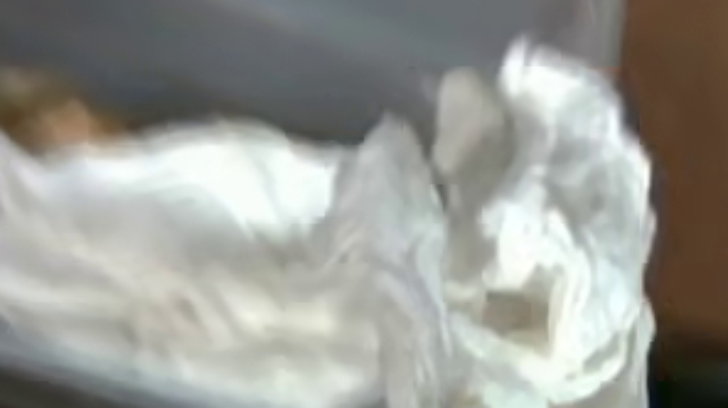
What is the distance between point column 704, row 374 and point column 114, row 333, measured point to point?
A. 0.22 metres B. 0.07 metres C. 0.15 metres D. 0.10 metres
A.
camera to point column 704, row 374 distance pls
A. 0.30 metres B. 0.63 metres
A.
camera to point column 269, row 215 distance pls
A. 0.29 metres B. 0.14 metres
A.
